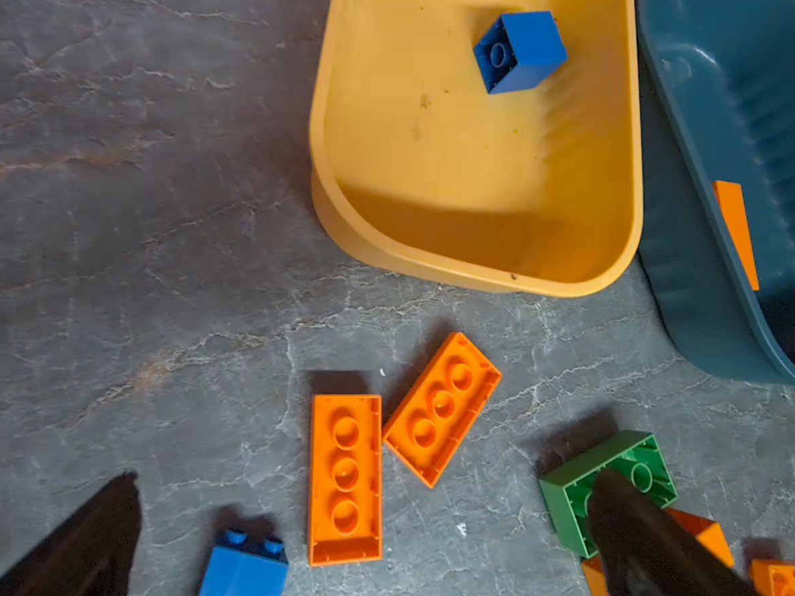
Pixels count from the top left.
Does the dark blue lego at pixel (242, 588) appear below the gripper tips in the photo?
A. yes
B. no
A
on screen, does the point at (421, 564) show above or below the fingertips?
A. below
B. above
A
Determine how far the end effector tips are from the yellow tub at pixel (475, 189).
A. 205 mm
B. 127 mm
A
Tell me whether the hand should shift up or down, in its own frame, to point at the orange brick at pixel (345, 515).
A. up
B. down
B
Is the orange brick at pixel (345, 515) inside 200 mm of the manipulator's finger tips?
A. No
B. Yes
B
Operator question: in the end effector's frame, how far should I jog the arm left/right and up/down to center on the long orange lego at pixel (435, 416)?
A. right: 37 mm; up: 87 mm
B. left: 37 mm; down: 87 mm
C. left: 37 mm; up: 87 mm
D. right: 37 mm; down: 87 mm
D
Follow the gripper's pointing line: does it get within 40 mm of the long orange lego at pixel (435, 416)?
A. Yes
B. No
B
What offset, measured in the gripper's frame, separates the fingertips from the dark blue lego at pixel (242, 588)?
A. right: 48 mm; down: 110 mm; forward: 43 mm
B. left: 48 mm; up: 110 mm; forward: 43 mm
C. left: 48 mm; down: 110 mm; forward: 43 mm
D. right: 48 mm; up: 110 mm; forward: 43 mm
C
